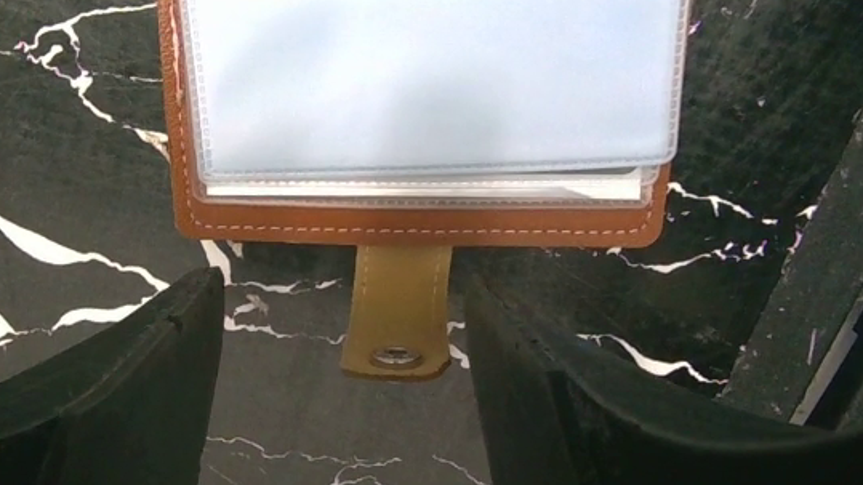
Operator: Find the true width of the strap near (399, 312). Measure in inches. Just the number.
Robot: 0.8
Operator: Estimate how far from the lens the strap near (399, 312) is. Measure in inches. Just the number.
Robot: 5.7
